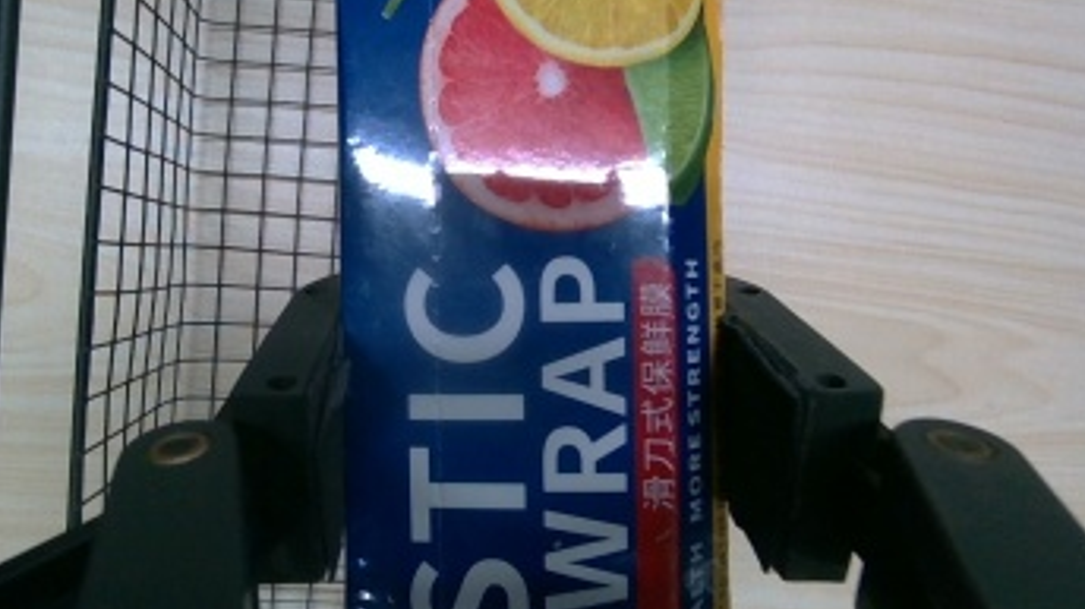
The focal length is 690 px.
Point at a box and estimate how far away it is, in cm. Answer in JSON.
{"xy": [528, 7], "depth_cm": 8.4}
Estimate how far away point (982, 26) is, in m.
0.267
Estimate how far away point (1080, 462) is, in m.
0.280
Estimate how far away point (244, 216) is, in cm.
23.9
